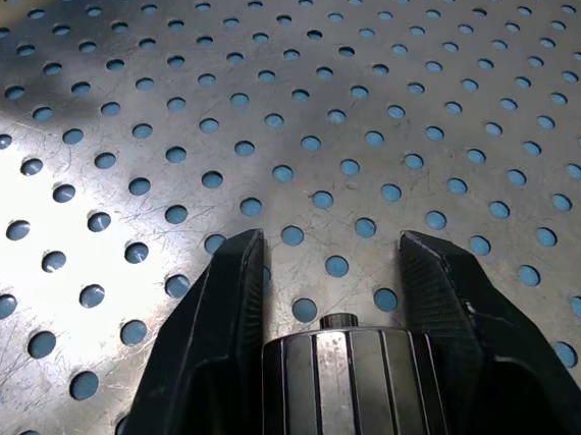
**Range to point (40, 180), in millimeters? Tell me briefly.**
The z-distance from the camera to point (40, 180) is 112 mm.

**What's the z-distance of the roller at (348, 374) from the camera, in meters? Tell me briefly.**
The roller at (348, 374) is at a depth of 0.071 m.

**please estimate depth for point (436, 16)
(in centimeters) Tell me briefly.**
The depth of point (436, 16) is 15.9 cm.

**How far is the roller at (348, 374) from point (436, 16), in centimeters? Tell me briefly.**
A string stretched from the roller at (348, 374) to point (436, 16) would measure 14.8 cm.

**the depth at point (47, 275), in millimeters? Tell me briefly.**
Point (47, 275) has a depth from the camera of 98 mm.

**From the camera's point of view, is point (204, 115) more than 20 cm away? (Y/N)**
N

